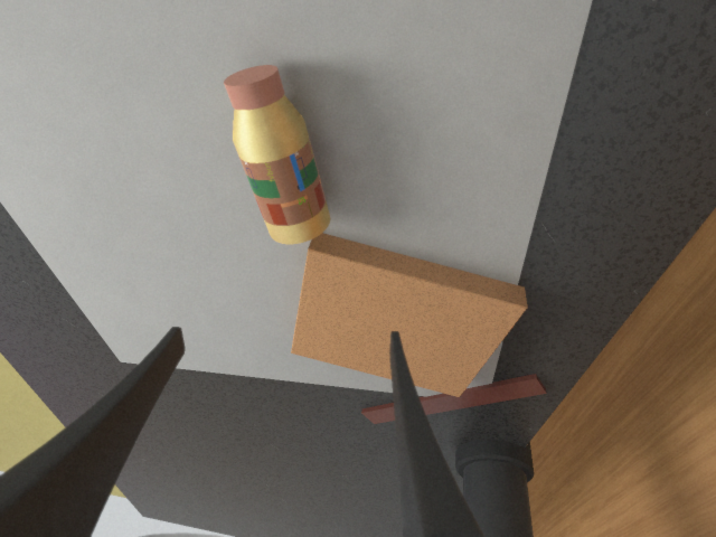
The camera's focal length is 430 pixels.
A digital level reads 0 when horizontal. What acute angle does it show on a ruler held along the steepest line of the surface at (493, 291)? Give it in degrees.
90
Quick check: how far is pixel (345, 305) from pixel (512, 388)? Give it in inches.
7.7
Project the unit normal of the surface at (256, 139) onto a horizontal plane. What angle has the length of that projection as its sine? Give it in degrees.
24
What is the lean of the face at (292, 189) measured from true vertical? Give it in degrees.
58
